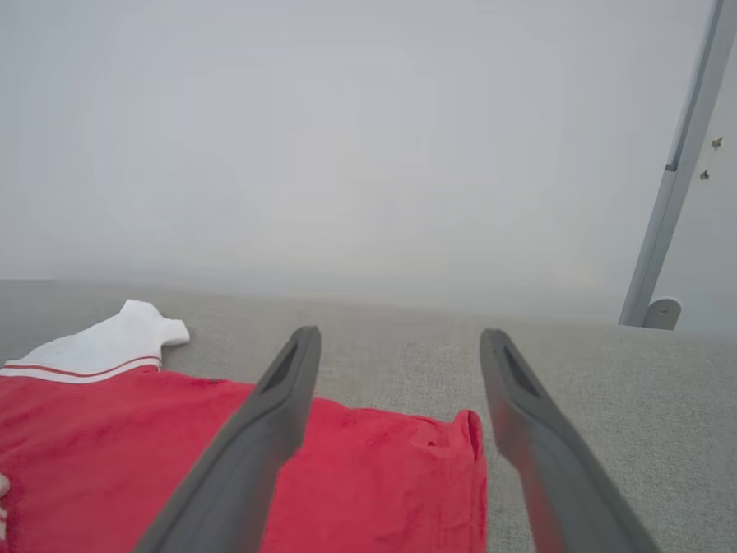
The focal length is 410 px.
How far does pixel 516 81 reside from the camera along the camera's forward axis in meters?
0.406

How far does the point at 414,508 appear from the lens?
23.0cm

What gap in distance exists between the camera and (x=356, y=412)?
0.292 meters

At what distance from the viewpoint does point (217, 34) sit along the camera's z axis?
1.461 ft

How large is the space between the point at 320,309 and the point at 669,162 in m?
0.414

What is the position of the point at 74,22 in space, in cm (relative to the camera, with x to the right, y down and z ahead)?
(-33.9, -29.3, 46.8)

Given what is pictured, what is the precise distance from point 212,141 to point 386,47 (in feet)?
0.835

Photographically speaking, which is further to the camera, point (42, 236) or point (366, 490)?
point (42, 236)

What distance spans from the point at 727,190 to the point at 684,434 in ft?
1.174

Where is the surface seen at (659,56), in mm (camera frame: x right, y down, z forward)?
(281, -213, 363)

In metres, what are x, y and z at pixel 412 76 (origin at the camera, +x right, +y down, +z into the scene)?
(0.048, -0.214, 0.428)

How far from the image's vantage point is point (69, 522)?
0.823ft

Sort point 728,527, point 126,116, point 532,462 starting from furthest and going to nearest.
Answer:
point 126,116 > point 728,527 > point 532,462

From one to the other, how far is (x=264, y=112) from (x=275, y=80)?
0.138 ft

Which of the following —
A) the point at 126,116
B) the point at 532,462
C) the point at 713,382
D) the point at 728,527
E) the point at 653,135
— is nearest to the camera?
the point at 532,462

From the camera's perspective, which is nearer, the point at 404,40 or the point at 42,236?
the point at 404,40

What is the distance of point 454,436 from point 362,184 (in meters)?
0.341

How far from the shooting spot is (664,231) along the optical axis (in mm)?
472

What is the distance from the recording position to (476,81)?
1.364 feet

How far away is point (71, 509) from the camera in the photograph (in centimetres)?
25.7

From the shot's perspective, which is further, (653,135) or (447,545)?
(653,135)

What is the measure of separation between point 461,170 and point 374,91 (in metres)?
0.133

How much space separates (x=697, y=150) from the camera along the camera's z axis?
0.429 m
